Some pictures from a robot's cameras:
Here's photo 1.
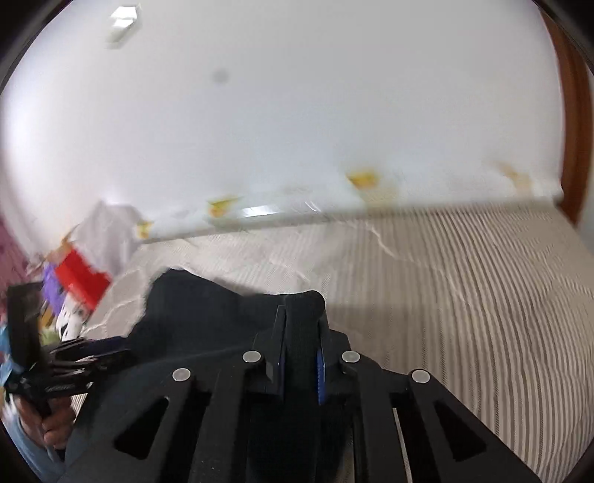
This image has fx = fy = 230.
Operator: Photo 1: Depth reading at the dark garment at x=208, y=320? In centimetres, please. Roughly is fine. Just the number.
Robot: 23
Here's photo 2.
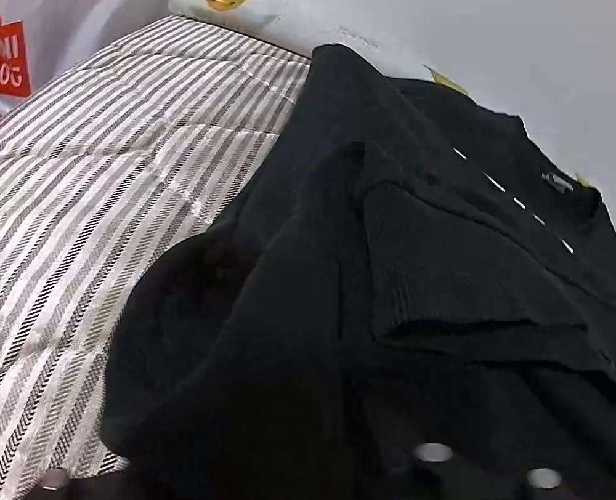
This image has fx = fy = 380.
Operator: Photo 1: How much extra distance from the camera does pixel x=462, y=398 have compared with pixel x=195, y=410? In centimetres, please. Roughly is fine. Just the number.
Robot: 6
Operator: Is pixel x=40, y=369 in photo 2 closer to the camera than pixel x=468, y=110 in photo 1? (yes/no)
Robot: yes
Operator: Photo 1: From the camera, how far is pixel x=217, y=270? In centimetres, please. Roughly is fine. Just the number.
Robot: 32
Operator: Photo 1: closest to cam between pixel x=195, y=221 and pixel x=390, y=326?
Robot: pixel x=390, y=326
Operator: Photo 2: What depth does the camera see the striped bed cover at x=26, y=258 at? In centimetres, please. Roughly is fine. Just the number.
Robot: 11
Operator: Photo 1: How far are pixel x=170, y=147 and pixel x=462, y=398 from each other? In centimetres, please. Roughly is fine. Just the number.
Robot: 51
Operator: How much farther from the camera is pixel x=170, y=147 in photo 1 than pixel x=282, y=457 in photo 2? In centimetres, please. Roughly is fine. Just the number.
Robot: 24
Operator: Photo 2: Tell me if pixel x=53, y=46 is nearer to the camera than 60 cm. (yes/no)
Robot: yes
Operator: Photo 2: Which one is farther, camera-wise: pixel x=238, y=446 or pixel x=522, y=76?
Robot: pixel x=522, y=76
